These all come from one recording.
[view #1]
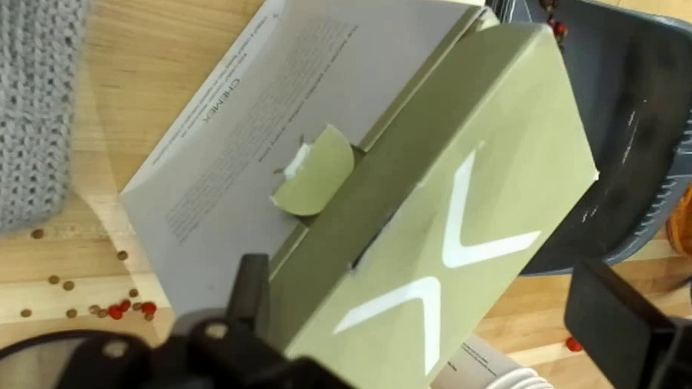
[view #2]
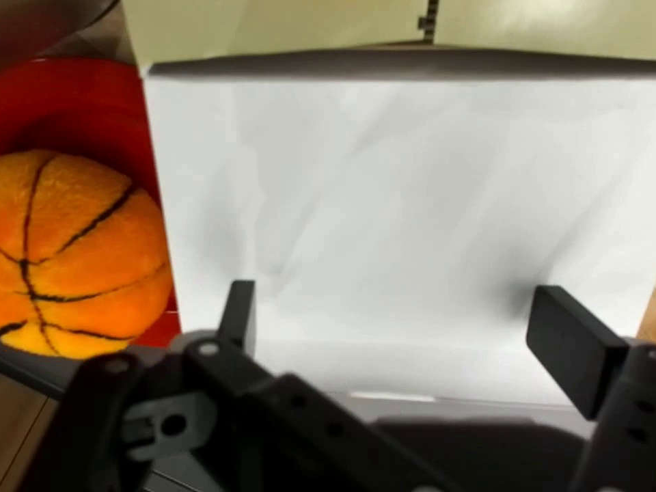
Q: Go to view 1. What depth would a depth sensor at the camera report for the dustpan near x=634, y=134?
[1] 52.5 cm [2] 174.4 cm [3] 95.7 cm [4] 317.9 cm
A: 1
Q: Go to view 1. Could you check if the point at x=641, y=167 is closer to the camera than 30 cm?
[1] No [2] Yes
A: 1
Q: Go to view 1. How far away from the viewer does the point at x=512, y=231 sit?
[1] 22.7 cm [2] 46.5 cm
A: 1
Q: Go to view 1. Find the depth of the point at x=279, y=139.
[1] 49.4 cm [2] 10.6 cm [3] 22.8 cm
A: 3
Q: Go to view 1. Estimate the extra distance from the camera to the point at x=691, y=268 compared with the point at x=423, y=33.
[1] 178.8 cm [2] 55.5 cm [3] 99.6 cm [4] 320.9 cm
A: 2
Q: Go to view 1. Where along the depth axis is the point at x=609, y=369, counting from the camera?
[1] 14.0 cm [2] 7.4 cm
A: 1
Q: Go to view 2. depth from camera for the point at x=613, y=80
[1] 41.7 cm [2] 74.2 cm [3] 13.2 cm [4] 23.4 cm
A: 3
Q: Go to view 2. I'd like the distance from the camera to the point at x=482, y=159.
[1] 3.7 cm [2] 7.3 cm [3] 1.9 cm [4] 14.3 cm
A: 4
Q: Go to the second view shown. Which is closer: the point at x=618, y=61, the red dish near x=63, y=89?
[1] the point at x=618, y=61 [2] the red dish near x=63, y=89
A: 1
